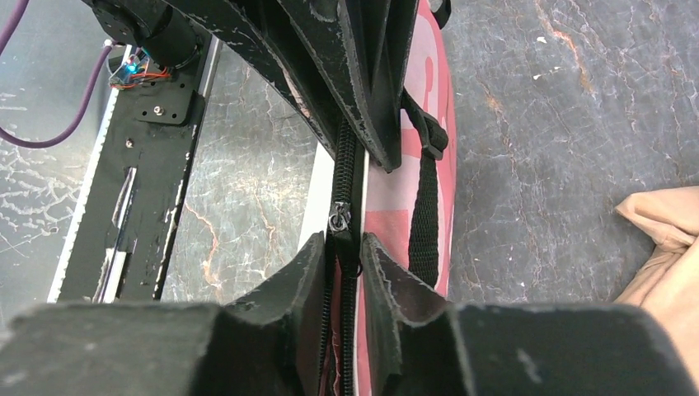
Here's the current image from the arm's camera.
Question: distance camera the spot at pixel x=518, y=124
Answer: roughly 15.0 inches

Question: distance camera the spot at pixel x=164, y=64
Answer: roughly 16.6 inches

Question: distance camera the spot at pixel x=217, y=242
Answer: roughly 15.4 inches

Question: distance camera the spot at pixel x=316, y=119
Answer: roughly 5.5 inches

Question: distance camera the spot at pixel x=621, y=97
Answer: roughly 14.7 inches

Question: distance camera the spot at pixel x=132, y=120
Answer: roughly 17.1 inches

